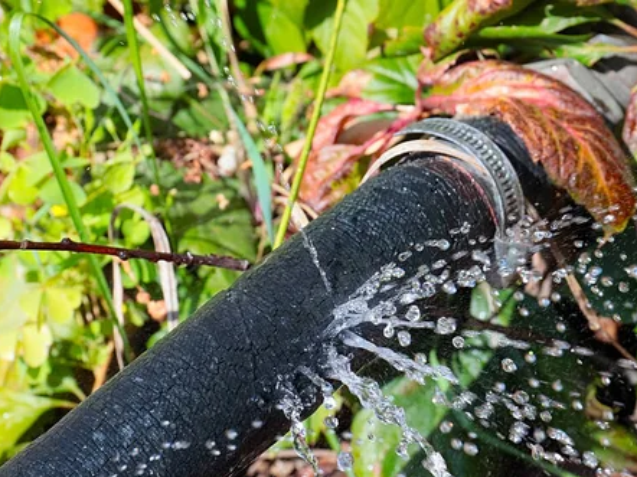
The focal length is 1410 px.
| the sunlit leaf located at x=545, y=131/pixel x=195, y=26 farther from lens | pixel x=195, y=26 |
| Euclidean the green grass blade located at x=56, y=165–the metal hose clamp located at x=483, y=165 (inches) | 5 |
| depth of the metal hose clamp (inches) | 15 |
| true distance pixel x=189, y=379 to the sunlit leaf located at x=545, y=131 (inches) | 5 |
| pixel x=512, y=131 / pixel x=195, y=26 distance (inches) | 7 |
